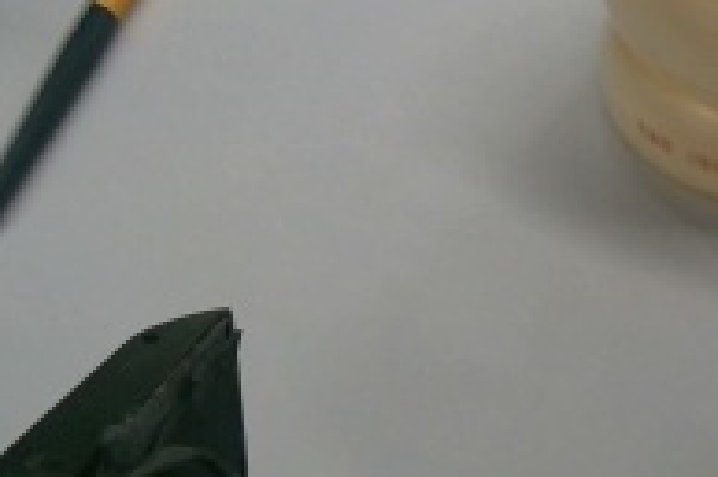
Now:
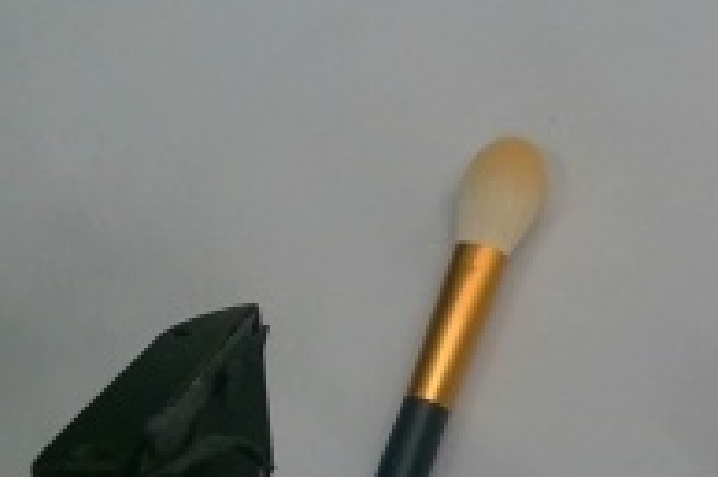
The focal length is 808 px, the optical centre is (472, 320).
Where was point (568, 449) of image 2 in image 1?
[200, 30]
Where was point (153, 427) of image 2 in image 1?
on the gripper
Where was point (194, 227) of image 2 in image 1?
out of view
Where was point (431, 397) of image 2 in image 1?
[102, 5]
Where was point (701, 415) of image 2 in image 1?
out of view
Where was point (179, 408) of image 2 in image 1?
on the gripper
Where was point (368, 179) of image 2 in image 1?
out of view
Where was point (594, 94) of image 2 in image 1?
out of view
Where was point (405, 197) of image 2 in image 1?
out of view
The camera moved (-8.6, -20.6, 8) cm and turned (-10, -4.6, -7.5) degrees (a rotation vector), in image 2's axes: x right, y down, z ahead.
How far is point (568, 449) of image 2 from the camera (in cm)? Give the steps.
Same point in image 1: (200, 30)
Lens distortion: small
With the camera's turn undone = (200, 30) rotated by (10, 4.6, 7.5) degrees = (302, -165)
Parallax in y = -165 - 449 = -614 px
Pixels from centre = -165 - 320 = -485 px
Depth = (focal length * move down - pixels from centre * move ahead) / parallax = (808 * (-20.6) - (-485) * 8) / (-614) = (-16644.8 - (-3880)) / (-614) = -12764.8 / (-614) = 20.8 cm
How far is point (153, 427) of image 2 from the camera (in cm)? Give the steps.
Same point in image 1: it moves with the camera, so can't triangulate
Depth: about 7.2 cm
